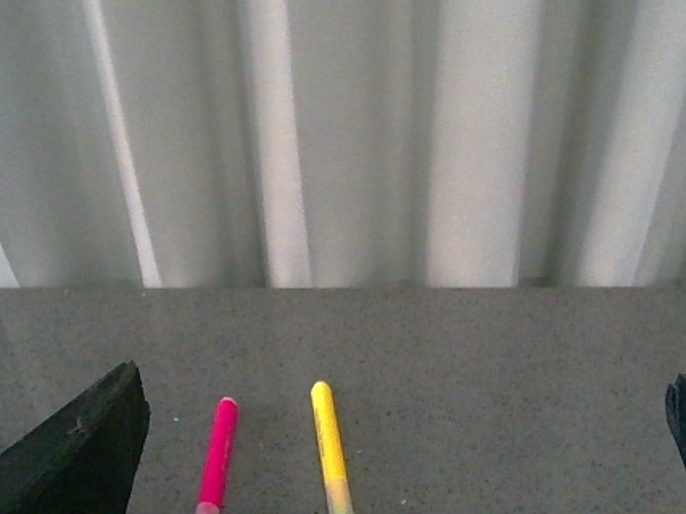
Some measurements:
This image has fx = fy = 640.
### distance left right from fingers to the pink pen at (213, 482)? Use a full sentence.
To line the gripper up with the pink pen at (213, 482), it needs to move 9.8 centimeters left.

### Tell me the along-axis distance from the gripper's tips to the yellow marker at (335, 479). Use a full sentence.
The forward offset of the yellow marker at (335, 479) from the gripper's fingertips along the gripper's pointing direction is 21.7 centimeters.

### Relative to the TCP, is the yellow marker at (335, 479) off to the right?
No.

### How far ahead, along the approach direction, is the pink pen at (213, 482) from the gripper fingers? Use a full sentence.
For the fingertips to be even with the pink pen at (213, 482), the arm must advance 21.4 centimeters.

